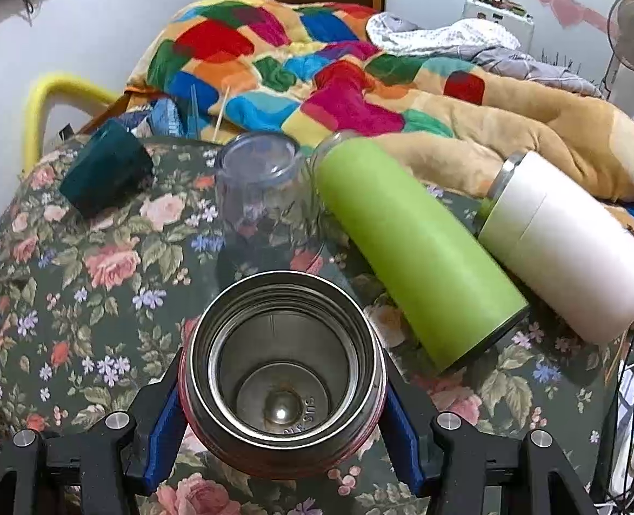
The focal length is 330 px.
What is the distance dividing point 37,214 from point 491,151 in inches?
28.24

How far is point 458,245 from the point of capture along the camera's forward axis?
0.573ft

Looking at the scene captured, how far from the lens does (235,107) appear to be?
1.692ft

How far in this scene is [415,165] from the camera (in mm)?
439

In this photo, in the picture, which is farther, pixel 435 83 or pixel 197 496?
pixel 435 83

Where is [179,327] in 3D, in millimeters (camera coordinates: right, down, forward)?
(-94, 48, 213)

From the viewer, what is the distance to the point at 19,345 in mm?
200

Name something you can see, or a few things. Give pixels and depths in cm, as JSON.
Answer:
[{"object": "green bottle", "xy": [418, 251], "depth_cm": 18.1}, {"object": "white bottle", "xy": [565, 245], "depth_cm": 16.7}, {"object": "red steel-lined cup", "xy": [282, 375], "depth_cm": 10.2}]

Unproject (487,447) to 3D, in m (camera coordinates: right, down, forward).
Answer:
(0.046, 0.047, 0.068)

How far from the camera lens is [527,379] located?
0.609 ft

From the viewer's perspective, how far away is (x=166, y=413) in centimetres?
7.6

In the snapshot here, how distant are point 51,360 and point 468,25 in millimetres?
1094

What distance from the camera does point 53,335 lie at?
20.8cm

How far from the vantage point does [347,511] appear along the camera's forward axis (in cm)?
14.7

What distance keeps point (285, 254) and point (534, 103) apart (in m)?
0.570

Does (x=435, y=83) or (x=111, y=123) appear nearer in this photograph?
(x=111, y=123)

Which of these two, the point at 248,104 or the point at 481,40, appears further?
the point at 481,40

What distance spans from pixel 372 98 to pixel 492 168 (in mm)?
243
